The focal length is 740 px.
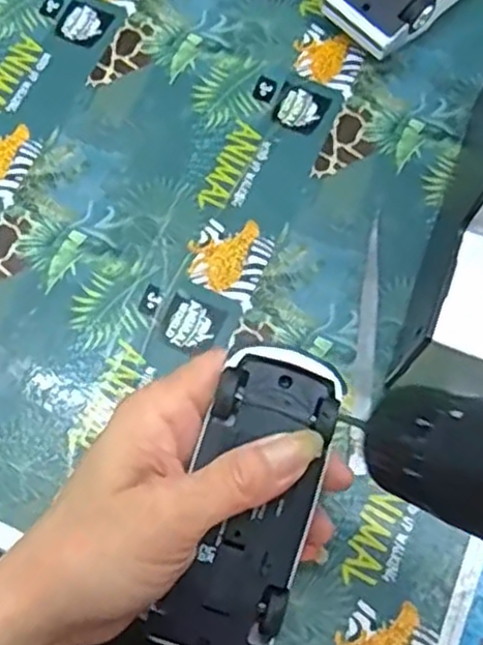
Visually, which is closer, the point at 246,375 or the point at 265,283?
the point at 246,375

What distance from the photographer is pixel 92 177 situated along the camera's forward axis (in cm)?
40.7

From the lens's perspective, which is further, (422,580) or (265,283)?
(265,283)

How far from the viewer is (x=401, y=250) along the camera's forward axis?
39.8 centimetres

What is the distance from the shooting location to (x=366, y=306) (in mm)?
384

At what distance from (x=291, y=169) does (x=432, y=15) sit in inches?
4.76

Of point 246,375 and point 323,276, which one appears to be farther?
point 323,276

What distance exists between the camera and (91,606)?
26.6 cm

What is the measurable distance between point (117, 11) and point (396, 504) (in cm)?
32.5

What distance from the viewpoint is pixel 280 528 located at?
0.30 meters

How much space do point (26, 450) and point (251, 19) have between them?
11.12 inches

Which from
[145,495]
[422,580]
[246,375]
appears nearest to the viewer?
[145,495]

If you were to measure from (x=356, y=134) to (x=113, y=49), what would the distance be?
0.499ft

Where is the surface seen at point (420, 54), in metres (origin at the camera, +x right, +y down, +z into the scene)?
(0.107, -0.161, 0.444)

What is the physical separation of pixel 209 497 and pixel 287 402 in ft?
0.18

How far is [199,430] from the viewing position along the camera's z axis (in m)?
0.30

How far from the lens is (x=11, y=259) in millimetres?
387

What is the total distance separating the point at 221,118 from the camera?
0.42m

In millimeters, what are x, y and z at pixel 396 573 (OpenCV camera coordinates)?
(71, 115, 345)

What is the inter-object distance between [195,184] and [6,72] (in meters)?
0.13

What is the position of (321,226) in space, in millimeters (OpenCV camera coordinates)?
(43, -52, 401)

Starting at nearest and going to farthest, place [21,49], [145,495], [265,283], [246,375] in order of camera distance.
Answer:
[145,495]
[246,375]
[265,283]
[21,49]

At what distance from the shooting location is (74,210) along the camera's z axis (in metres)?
0.40
